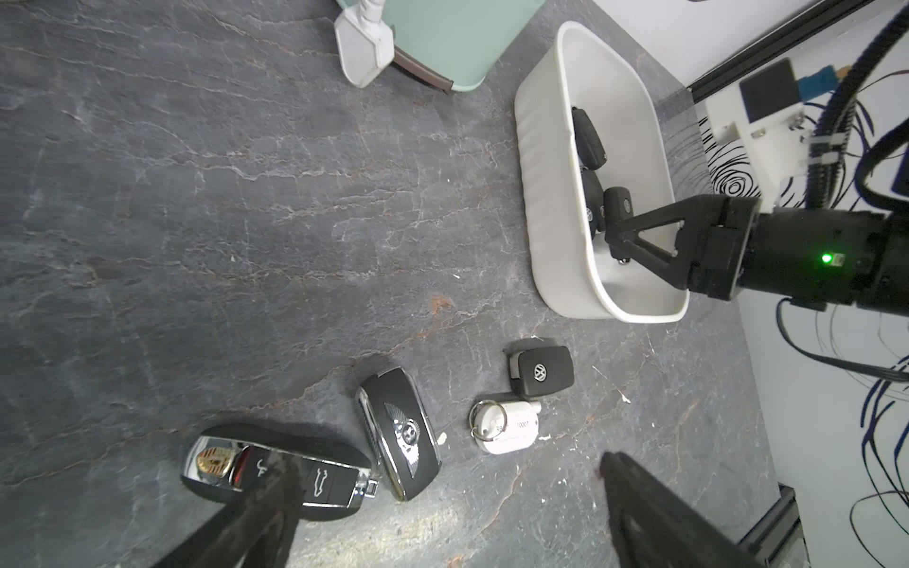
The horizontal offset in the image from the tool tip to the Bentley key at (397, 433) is twenty-eight millimetres left.
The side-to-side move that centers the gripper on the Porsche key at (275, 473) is forty-six millimetres left.
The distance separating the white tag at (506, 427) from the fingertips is one hundred thirty-five millimetres.
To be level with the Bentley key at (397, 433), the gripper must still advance fifty-seven millimetres.
